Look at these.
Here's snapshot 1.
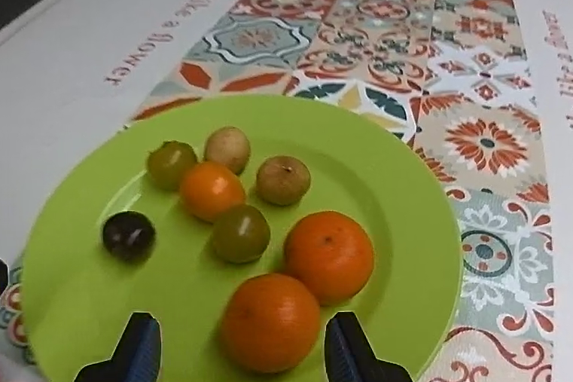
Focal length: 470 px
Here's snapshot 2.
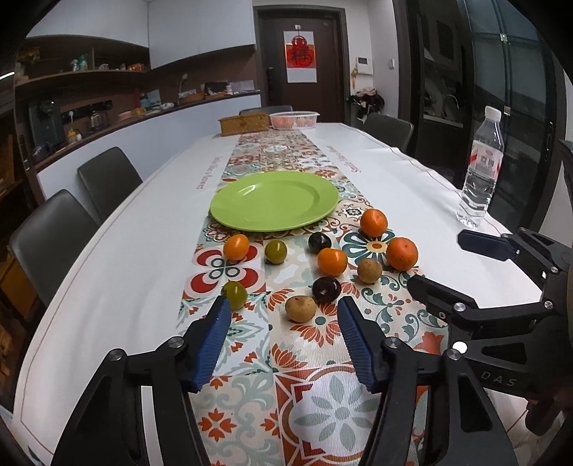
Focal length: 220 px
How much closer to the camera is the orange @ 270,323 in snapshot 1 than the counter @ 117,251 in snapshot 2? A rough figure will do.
0.14 m.
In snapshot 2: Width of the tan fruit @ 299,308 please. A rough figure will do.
~0.03 m.
